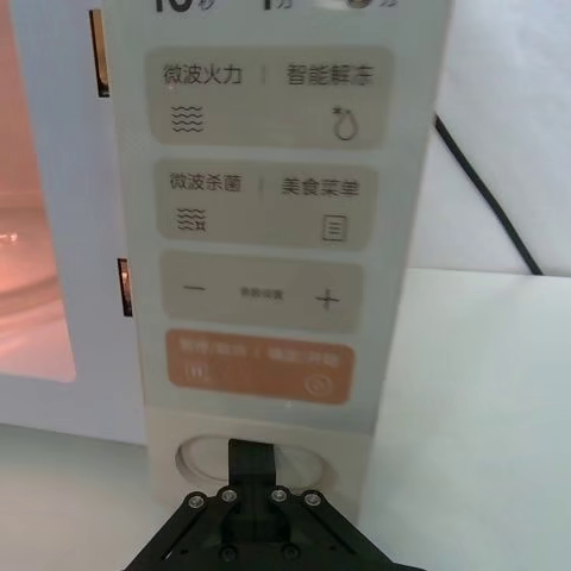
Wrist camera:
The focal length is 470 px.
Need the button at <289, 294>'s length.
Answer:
About 5.9 centimeters.
